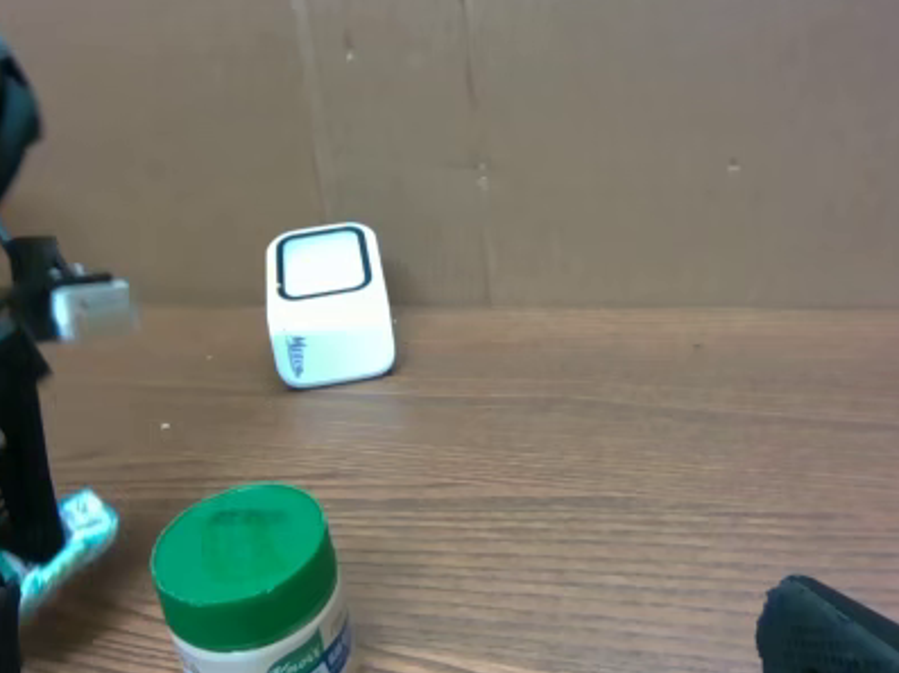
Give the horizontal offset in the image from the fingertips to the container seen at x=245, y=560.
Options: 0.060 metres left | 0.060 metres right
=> 0.060 metres left
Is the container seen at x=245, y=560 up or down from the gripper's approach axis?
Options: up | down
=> down
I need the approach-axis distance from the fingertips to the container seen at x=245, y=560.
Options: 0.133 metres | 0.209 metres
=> 0.133 metres
